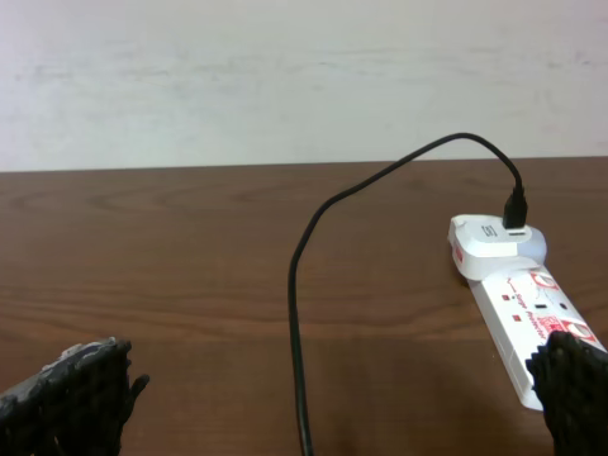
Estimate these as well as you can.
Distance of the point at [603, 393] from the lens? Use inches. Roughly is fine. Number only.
3
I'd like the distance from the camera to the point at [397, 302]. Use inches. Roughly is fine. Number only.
14
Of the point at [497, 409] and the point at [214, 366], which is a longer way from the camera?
point at [214, 366]
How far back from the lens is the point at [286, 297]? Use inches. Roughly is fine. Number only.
14
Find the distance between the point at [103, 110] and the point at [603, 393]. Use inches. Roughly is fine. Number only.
26
